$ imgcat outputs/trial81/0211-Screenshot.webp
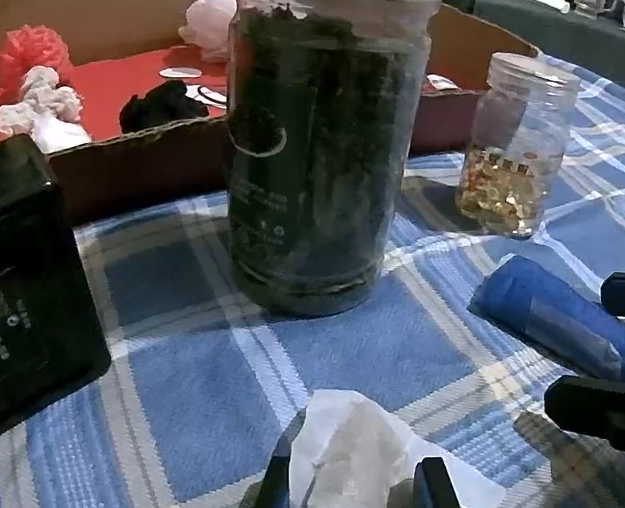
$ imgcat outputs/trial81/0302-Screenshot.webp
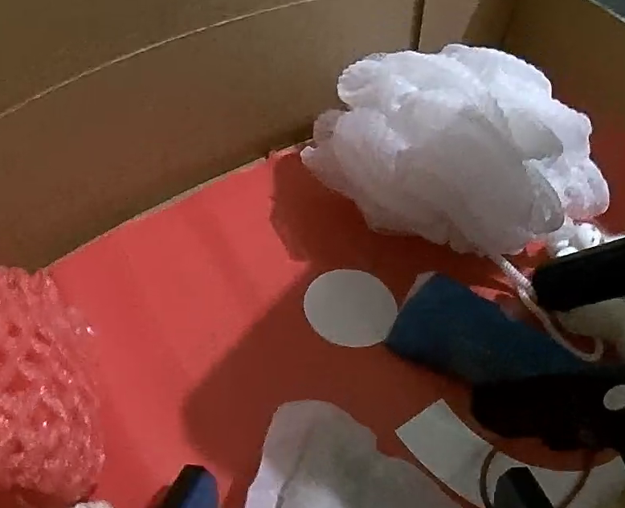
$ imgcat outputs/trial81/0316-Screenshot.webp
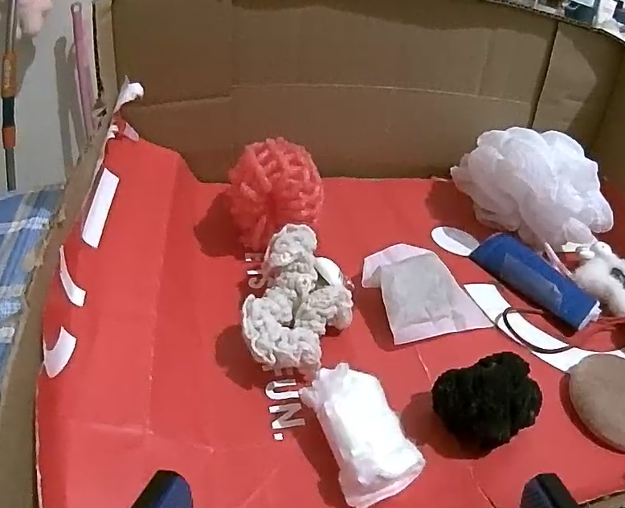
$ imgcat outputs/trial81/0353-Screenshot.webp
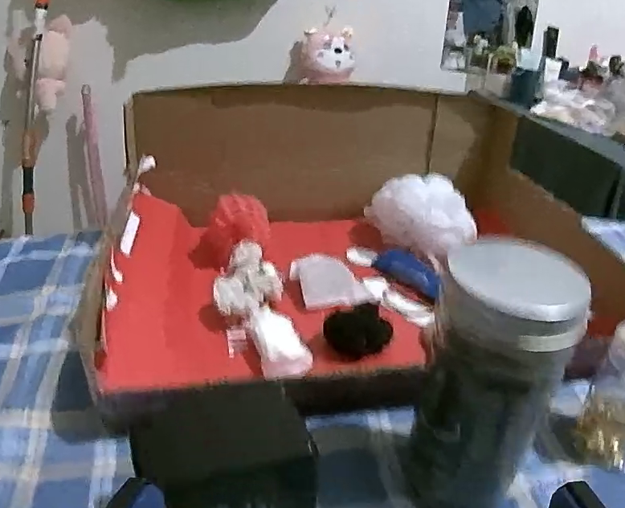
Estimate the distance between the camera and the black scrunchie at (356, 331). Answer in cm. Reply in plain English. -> The depth is 29.5cm.
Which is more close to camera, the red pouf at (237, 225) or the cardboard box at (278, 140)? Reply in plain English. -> The red pouf, I think.
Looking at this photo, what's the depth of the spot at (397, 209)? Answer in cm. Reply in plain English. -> Close to 41.8cm.
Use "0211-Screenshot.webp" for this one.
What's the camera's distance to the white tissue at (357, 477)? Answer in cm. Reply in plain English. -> I'd say 10.8cm.
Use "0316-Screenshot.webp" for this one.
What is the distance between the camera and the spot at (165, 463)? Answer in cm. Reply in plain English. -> Roughly 15.1cm.
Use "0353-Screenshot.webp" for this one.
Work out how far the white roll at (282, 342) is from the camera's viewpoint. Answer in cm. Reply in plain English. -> Depth: 28.9cm.
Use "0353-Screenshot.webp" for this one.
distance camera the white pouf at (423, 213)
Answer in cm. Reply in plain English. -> Close to 40.5cm.
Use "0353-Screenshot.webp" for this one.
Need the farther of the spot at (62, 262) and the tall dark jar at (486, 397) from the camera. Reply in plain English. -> My answer is the spot at (62, 262).
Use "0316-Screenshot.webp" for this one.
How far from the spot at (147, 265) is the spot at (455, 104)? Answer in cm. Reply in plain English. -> Roughly 22.7cm.
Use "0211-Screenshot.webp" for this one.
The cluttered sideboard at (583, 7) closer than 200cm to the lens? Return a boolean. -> true
